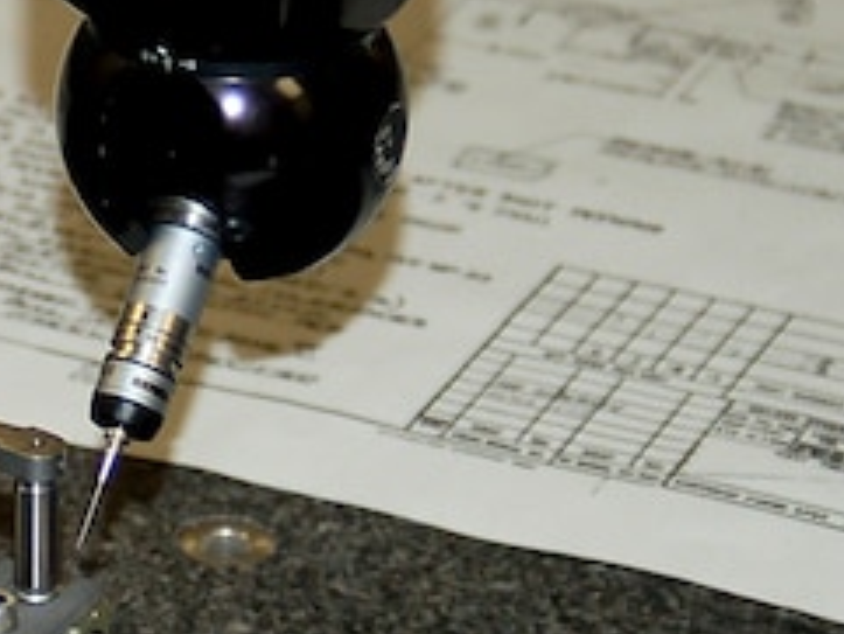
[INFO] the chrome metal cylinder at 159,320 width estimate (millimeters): 11
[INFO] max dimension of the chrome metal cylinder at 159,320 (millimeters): 37
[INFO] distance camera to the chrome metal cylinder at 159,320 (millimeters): 910
